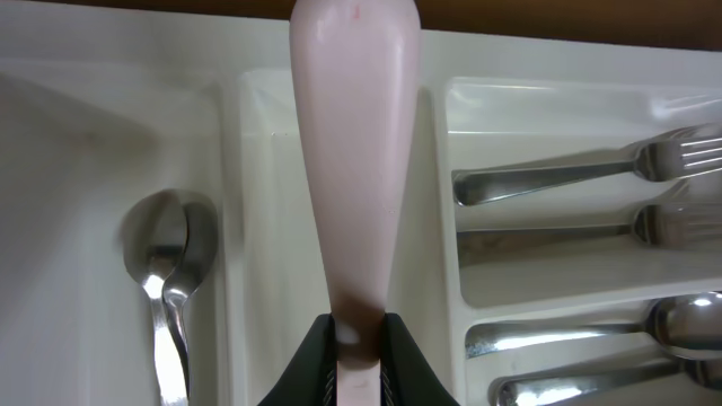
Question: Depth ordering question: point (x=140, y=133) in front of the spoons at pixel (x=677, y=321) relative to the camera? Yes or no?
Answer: Yes.

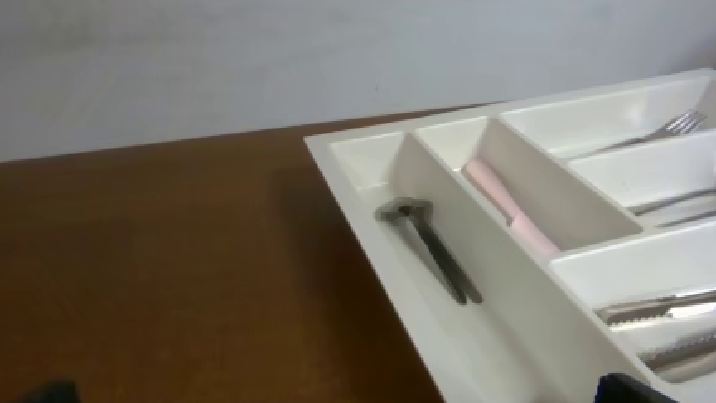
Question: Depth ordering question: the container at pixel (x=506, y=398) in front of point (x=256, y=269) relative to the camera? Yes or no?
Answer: Yes.

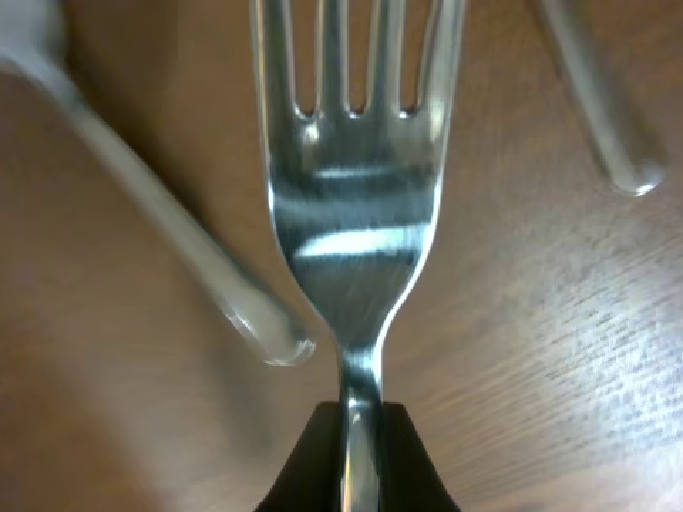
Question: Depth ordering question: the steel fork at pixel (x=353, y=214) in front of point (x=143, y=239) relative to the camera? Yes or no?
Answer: Yes.

